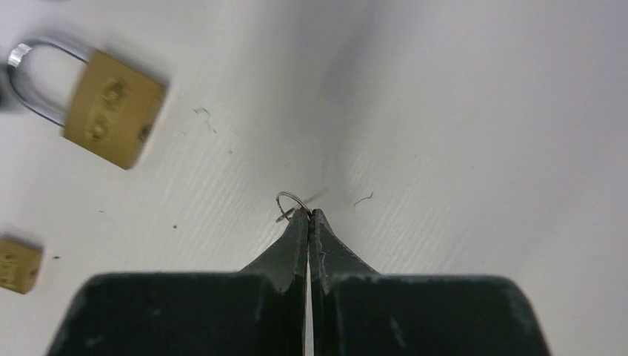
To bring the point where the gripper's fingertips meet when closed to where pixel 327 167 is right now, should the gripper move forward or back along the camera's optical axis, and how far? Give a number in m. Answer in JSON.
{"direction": "forward", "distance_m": 0.090}

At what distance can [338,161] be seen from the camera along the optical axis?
0.238 m

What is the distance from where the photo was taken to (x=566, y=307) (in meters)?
0.264

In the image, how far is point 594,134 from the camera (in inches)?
9.26

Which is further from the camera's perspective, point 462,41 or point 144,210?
point 144,210

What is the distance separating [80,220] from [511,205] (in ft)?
1.098

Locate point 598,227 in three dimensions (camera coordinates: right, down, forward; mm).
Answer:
(225, 38, 250)

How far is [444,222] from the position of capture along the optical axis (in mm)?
248

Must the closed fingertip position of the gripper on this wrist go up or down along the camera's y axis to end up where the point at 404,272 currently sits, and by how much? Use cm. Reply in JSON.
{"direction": "down", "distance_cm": 5.8}

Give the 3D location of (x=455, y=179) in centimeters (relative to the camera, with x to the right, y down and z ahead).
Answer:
(10.9, 0.0, 24.2)

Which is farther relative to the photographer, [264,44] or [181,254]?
[181,254]

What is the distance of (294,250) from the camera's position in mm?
94

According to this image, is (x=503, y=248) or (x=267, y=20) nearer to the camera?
(x=267, y=20)

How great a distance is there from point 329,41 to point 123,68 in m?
0.139

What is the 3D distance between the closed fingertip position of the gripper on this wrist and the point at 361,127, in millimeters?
106

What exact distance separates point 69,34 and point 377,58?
21.4cm

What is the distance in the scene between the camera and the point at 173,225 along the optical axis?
248 mm

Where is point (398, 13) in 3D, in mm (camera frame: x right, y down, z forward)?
(59, -113, 218)

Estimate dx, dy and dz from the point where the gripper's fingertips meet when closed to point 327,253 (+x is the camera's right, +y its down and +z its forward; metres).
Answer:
(0.006, 0.004, -0.058)

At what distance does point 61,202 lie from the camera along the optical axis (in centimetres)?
24.4

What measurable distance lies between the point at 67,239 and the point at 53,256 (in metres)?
0.020

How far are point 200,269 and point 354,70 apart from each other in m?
0.193

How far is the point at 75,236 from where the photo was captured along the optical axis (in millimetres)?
249

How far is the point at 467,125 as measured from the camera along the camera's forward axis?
0.766 feet

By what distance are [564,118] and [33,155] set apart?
1.291 ft
